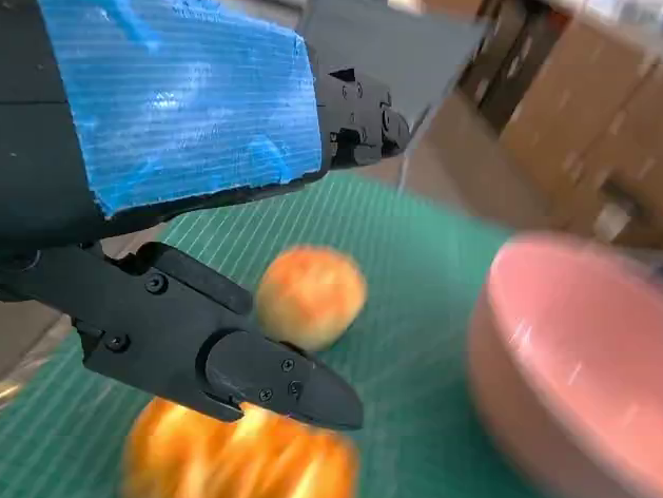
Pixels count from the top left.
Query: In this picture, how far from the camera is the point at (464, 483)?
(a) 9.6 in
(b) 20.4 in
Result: (a) 9.6 in
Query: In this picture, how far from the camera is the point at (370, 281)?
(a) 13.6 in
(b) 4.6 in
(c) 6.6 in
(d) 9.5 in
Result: (a) 13.6 in
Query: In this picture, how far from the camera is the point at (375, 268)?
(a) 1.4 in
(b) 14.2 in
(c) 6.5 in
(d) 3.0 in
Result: (b) 14.2 in
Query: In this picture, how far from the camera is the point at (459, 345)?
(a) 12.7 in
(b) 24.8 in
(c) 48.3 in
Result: (a) 12.7 in
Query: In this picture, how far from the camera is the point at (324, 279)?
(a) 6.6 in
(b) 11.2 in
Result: (b) 11.2 in
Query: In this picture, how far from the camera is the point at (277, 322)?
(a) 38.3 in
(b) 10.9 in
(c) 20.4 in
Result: (b) 10.9 in
